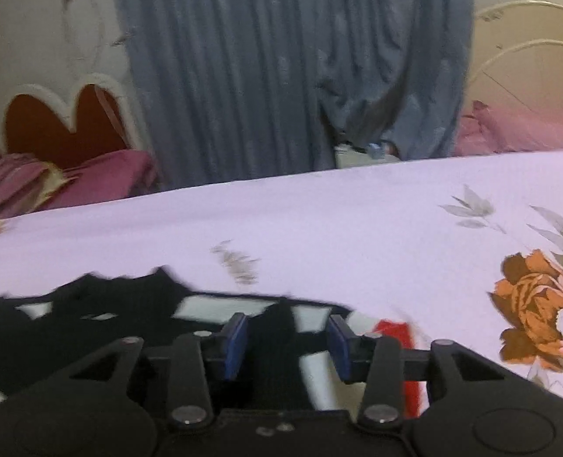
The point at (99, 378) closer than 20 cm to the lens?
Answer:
yes
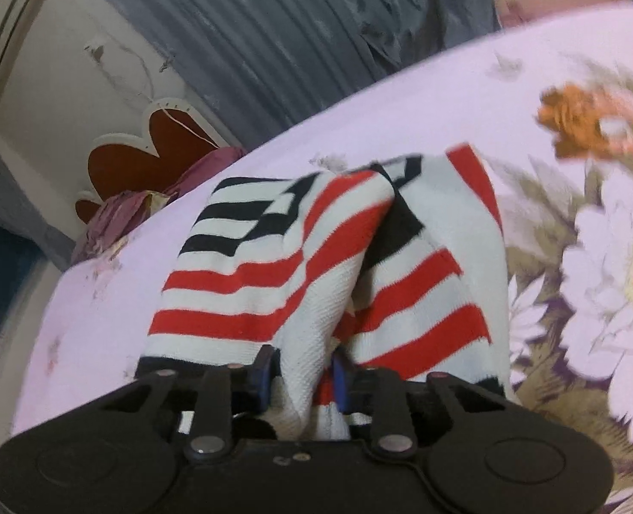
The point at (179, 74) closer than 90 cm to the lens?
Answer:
no
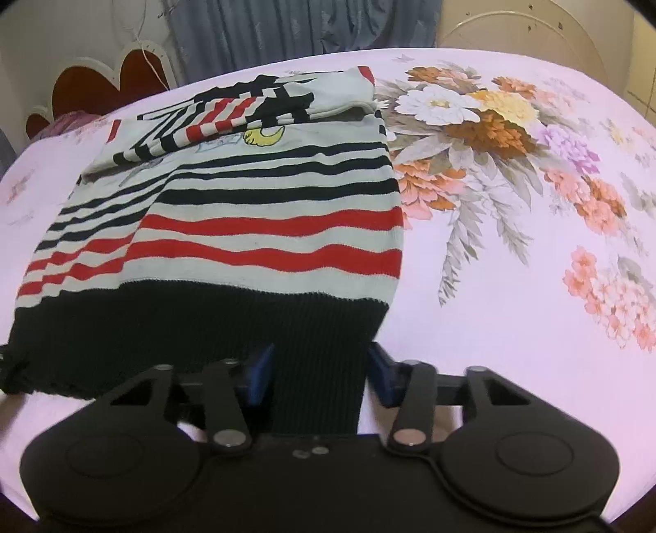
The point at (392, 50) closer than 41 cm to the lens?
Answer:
no
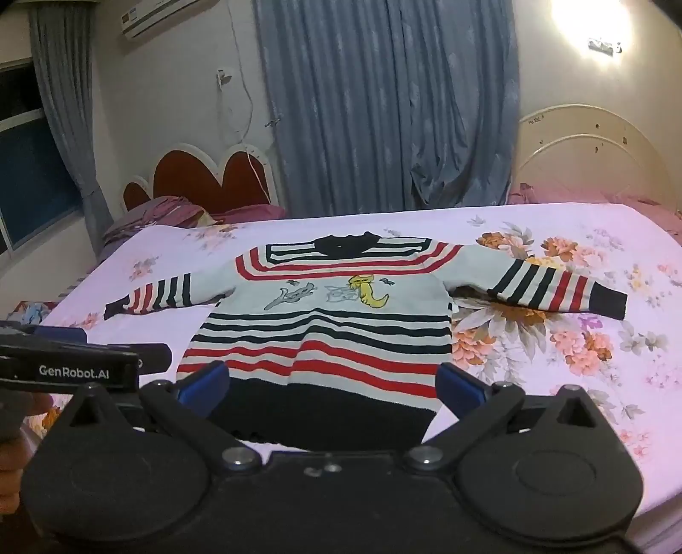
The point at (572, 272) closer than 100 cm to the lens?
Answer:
yes
